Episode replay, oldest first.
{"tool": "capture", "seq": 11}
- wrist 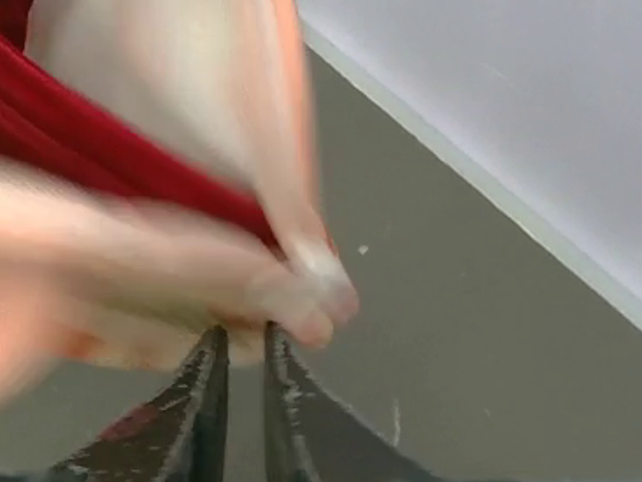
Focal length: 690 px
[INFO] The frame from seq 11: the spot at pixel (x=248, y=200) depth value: 14.3 cm.
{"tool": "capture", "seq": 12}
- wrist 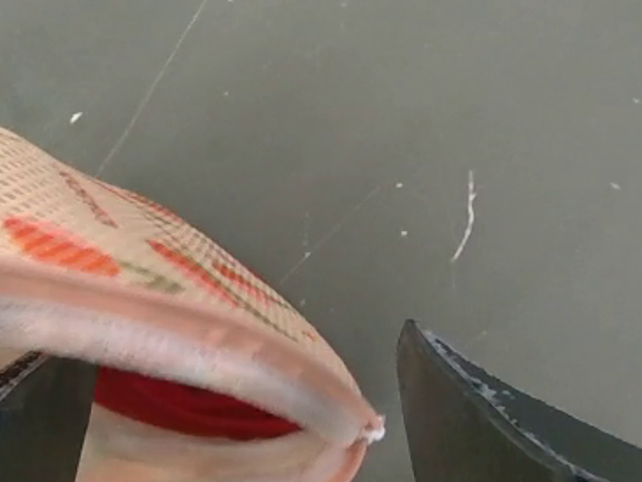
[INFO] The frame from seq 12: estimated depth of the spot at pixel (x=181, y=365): 12.2 cm.
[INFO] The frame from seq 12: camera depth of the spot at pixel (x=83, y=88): 31.0 cm.
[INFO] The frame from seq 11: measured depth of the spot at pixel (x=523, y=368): 49.0 cm.
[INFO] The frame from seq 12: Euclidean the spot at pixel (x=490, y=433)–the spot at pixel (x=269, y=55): 24.8 cm.
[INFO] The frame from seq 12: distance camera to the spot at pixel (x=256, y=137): 30.7 cm.
